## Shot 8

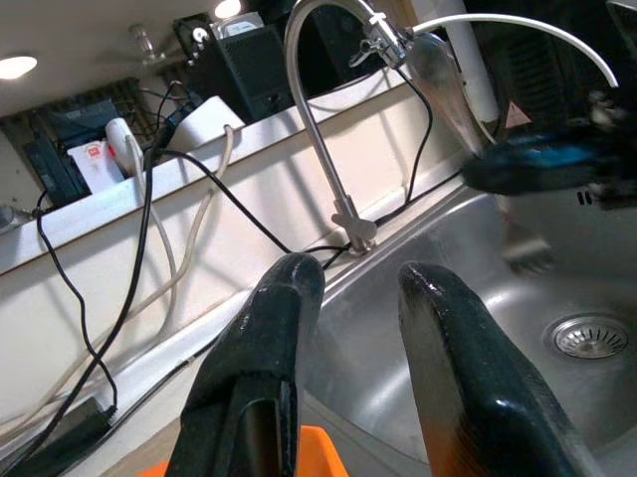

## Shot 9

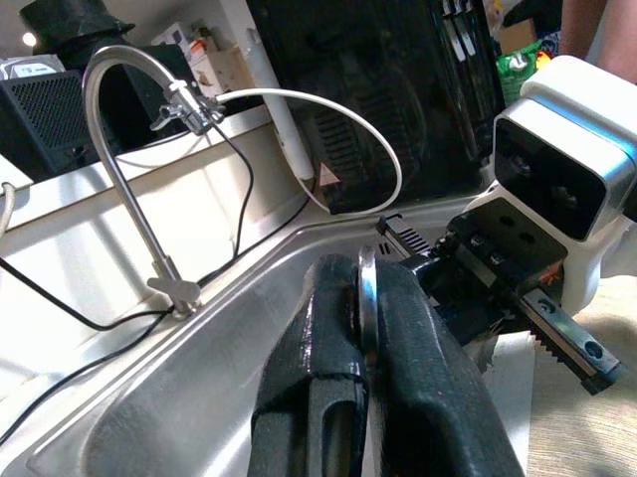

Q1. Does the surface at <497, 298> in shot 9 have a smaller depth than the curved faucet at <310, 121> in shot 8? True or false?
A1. true

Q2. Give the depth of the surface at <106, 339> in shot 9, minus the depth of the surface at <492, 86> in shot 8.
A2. -12.2 centimetres

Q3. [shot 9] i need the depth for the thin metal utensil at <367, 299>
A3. approx. 7.3 centimetres

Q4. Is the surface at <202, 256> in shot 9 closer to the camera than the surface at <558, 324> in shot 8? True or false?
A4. false

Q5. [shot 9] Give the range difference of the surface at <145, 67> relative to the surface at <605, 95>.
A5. approx. 27.8 centimetres

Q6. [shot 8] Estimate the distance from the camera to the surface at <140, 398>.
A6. approx. 48.3 centimetres

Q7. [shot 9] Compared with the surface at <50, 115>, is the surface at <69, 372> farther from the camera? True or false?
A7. false

